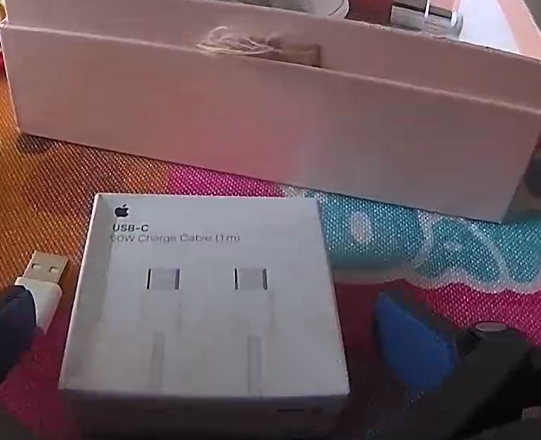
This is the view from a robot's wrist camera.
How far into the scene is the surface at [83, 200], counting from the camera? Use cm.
20.2

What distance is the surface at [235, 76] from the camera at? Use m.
0.187

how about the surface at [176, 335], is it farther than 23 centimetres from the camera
no

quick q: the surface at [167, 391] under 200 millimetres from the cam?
yes

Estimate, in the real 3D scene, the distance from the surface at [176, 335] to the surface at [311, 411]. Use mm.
38

